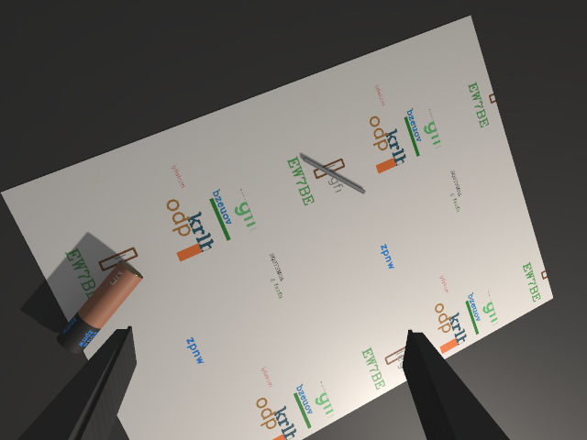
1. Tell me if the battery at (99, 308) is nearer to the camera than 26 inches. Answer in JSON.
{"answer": true}
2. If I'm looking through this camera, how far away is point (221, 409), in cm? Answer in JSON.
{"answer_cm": 38.8}
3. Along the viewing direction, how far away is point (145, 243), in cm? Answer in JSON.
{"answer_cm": 35.9}
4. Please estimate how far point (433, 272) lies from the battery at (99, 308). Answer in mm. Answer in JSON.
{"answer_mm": 285}
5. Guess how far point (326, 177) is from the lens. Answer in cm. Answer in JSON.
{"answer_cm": 39.4}
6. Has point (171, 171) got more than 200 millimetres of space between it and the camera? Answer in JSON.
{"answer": true}
